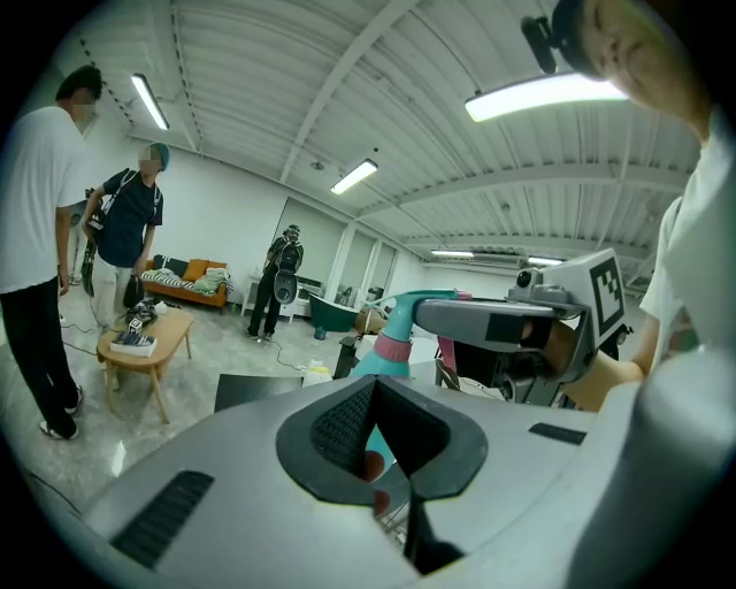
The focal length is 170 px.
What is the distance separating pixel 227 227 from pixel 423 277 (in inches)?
208.89

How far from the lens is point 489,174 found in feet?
5.16

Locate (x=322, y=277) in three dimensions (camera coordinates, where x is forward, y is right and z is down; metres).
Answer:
(3.989, -1.106, -0.378)

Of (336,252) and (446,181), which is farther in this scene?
(336,252)

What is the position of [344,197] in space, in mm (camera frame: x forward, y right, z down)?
(3363, -530, -2039)

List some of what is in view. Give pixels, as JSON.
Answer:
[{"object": "teal bottle", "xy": [389, 344]}]

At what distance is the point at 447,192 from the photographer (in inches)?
80.65

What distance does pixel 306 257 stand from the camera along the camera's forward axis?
366.8cm

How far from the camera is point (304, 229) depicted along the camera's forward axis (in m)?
3.50

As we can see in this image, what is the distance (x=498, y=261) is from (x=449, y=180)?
2643 mm

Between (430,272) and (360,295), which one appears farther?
(430,272)

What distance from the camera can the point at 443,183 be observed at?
210.3 centimetres

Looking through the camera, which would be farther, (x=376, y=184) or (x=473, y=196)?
(x=376, y=184)

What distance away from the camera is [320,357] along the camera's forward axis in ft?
7.46

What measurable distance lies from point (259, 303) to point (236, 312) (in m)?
1.04

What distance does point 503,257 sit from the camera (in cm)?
343.8

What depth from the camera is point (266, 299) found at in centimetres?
216.5

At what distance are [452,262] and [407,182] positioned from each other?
3060 millimetres
